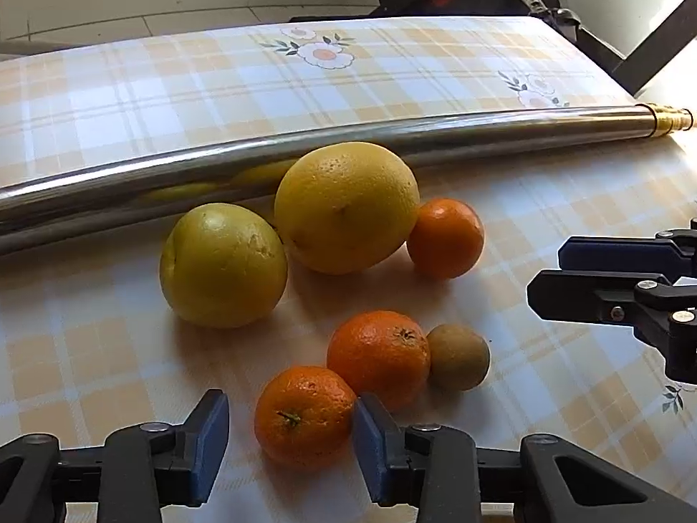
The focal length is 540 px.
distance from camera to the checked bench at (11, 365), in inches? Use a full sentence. Along the camera's viewing axis, the checked bench at (11, 365) is 7.1 inches out.
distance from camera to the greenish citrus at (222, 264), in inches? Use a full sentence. Along the camera's viewing axis, the greenish citrus at (222, 264) is 7.1 inches out.
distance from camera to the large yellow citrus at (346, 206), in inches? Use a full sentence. Along the camera's viewing axis, the large yellow citrus at (346, 206) is 7.9 inches out.
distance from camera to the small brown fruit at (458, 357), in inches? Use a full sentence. Along the camera's viewing axis, the small brown fruit at (458, 357) is 7.7 inches out.
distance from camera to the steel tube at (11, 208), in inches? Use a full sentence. Along the camera's viewing axis, the steel tube at (11, 208) is 7.6 inches out.
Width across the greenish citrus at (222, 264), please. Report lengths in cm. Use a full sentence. Edge to edge, the greenish citrus at (222, 264) spans 4.6 centimeters.
